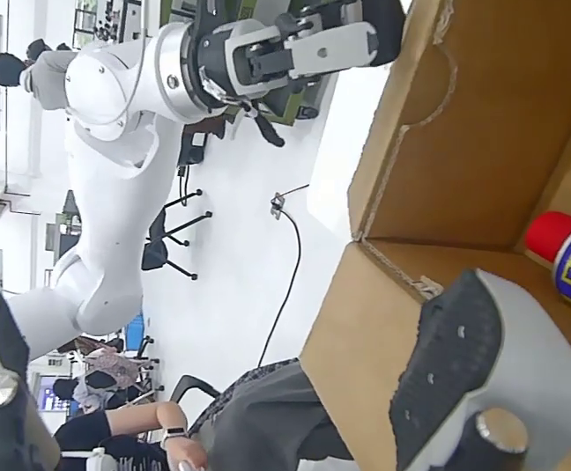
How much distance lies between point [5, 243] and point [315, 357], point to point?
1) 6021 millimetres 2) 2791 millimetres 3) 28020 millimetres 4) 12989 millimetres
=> 1) 6021 millimetres
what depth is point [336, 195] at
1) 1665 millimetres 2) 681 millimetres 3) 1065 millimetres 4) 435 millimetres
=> 2) 681 millimetres
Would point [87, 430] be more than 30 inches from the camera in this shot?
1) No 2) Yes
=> 2) Yes
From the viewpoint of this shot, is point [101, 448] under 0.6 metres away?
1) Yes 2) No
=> 2) No
